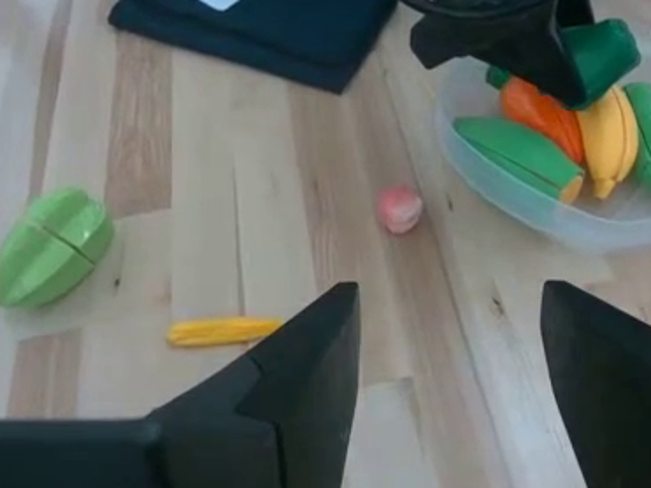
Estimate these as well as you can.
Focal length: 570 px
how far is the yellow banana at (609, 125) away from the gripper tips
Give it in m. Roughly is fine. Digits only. 0.28
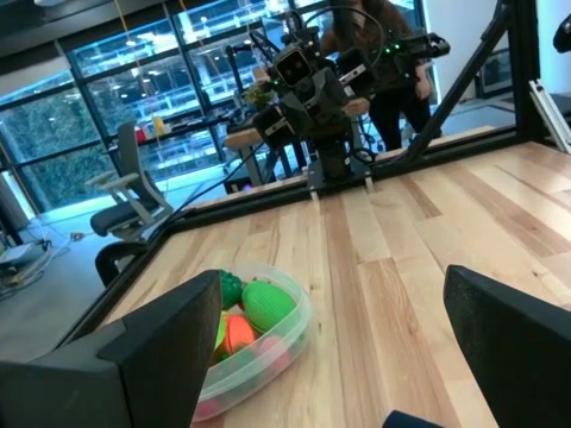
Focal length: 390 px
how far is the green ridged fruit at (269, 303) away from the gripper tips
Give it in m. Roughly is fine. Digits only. 0.27
